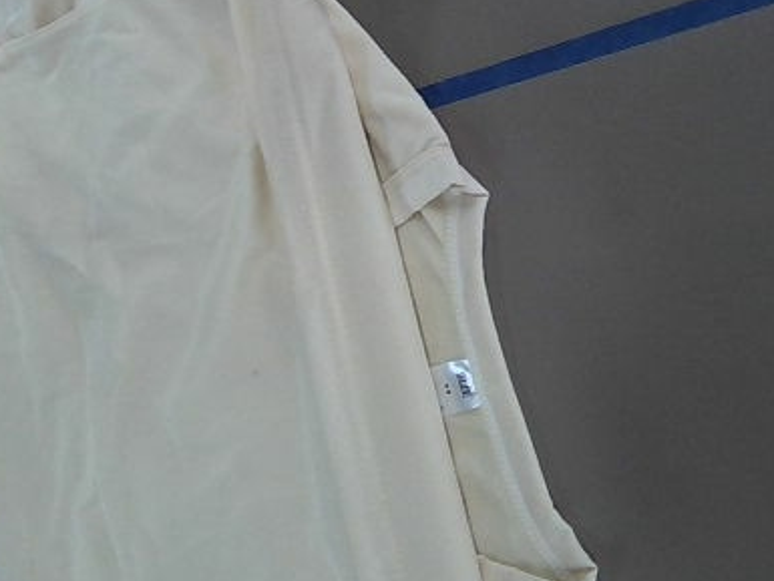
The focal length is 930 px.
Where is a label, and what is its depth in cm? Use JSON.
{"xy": [453, 376], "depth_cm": 37.6}
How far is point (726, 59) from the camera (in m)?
0.339
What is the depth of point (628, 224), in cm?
35.1
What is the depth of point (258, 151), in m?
0.409
